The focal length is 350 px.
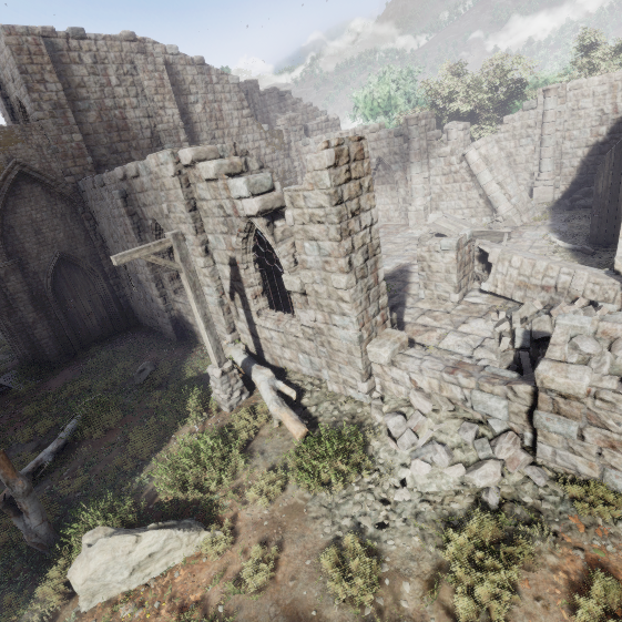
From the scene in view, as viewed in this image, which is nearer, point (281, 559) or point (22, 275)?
point (281, 559)

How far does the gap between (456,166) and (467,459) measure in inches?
658

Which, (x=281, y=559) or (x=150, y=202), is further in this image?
(x=150, y=202)

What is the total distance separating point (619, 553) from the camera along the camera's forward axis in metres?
4.58

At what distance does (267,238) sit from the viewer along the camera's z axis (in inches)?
346

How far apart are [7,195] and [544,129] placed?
26.0 metres

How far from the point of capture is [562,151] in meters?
18.8

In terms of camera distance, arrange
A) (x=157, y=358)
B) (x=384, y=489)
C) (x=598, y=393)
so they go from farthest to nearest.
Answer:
(x=157, y=358)
(x=384, y=489)
(x=598, y=393)

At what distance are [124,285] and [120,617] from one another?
1516 cm

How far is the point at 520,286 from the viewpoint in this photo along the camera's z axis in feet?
33.4

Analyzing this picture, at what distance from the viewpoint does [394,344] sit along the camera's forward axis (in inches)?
305

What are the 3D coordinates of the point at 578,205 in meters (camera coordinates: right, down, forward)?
(13.62, -5.38, 17.33)

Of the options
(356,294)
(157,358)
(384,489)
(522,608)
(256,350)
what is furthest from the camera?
(157,358)

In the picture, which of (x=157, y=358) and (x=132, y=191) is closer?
(x=132, y=191)

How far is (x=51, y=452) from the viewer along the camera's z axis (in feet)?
32.3

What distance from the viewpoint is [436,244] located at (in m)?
10.8

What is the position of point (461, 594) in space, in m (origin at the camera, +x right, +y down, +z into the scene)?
(1.87, 3.48, 4.47)

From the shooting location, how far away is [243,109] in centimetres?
2190

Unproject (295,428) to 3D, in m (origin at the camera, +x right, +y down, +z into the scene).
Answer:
(-0.31, 2.44, 7.55)

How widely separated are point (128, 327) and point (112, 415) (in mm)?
8989

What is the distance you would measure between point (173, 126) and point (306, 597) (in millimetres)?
20632

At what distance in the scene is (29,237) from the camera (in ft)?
51.0

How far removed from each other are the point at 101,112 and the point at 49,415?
1363 cm
